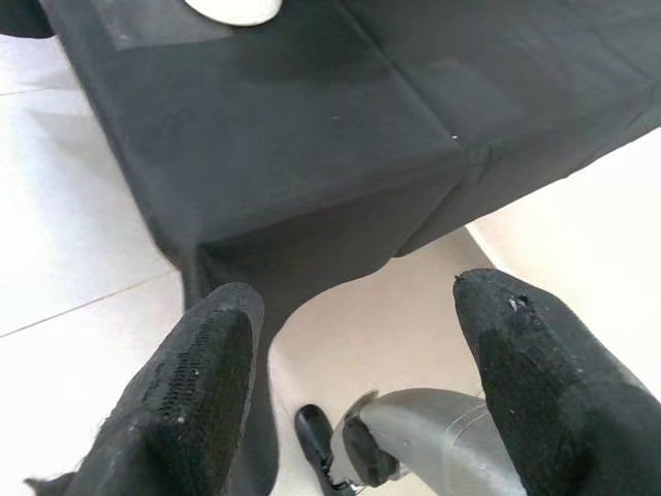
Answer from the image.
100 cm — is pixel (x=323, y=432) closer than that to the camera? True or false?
true
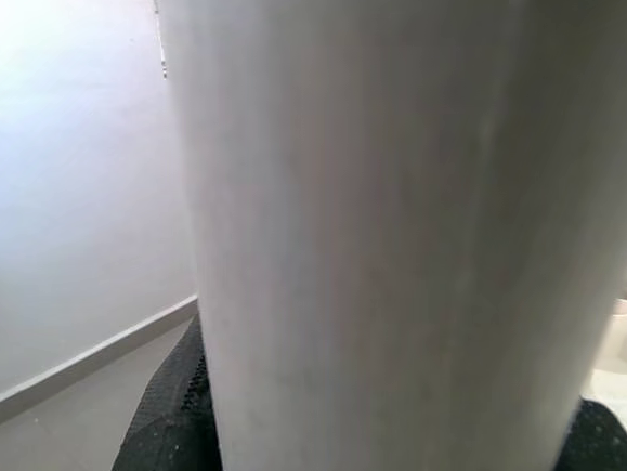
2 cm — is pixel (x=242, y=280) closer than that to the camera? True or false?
false
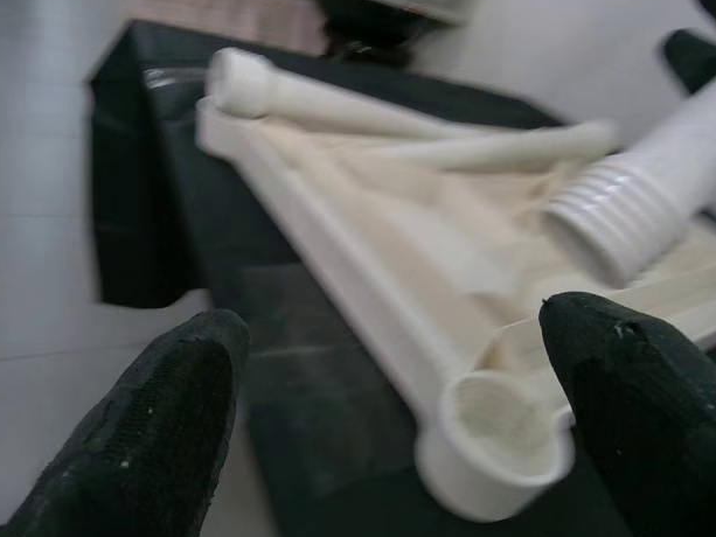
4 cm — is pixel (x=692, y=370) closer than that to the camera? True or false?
false
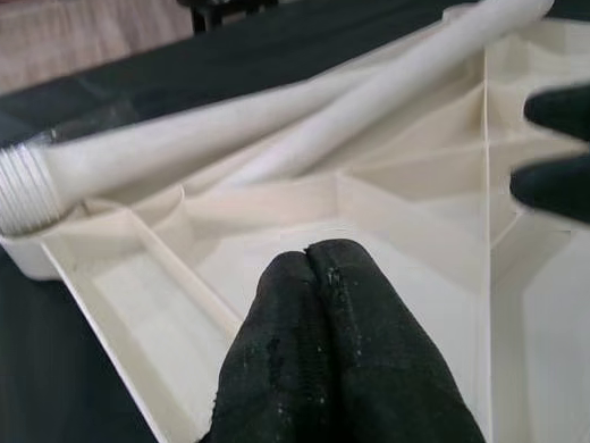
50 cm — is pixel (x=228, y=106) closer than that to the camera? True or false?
true
